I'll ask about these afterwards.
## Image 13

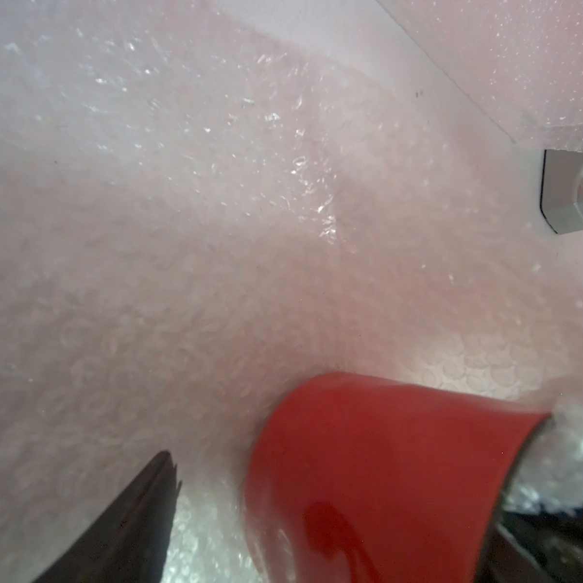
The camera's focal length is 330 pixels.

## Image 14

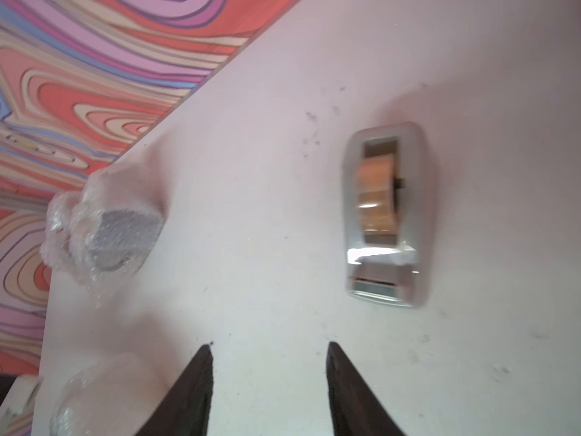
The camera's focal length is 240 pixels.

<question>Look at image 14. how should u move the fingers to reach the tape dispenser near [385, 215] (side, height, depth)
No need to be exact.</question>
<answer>Right by 71mm, up by 19mm, forward by 79mm.</answer>
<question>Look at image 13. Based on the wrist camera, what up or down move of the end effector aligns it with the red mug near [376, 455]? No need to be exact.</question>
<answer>Up by 10mm.</answer>
